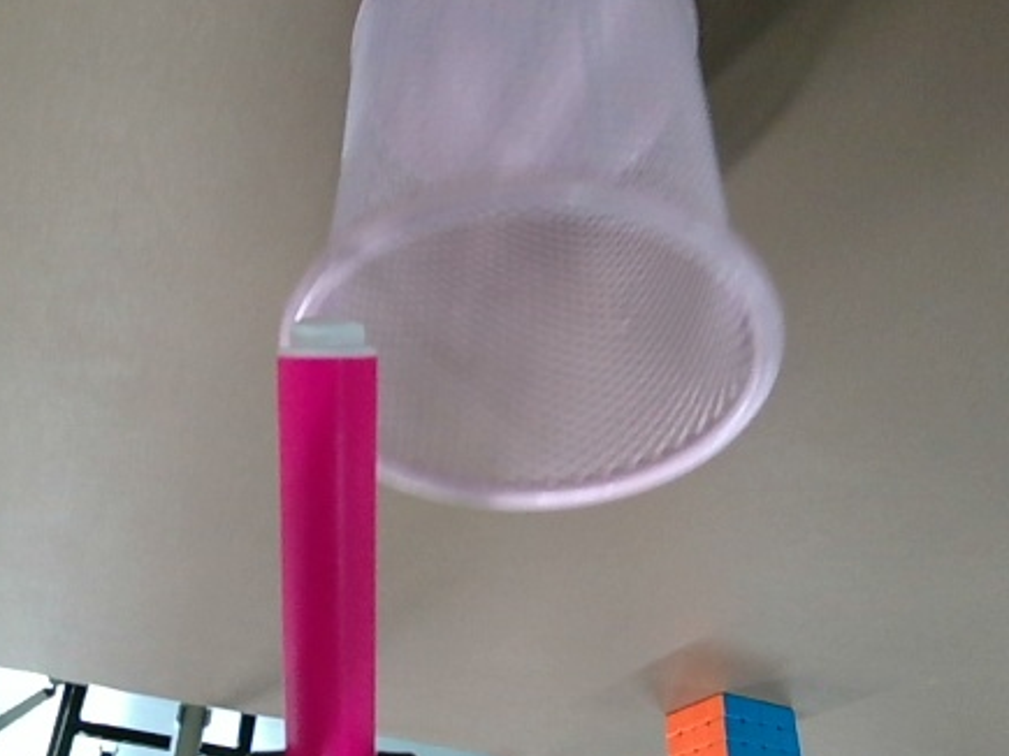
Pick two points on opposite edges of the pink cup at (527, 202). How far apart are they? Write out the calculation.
Actual size ≈ 6.9 cm
Opposite edges: (317, 263), (714, 149)
Size in the image = √((714 - 317)² + (263 - 149)²) = 413 px
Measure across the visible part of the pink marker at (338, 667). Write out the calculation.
Actual size ≈ 1.4 cm
Opposite edges: (284, 667), (374, 667)
Size in the image = 374 - 284 = 90 px
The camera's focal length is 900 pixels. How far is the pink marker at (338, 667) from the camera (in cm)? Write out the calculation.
Distance from the camera = focal length · actual size / size in the image = 900 · 1.4 / 90 = 14.0 cm
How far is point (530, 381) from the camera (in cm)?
20.5
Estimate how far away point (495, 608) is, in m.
0.484
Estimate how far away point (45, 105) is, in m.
0.233
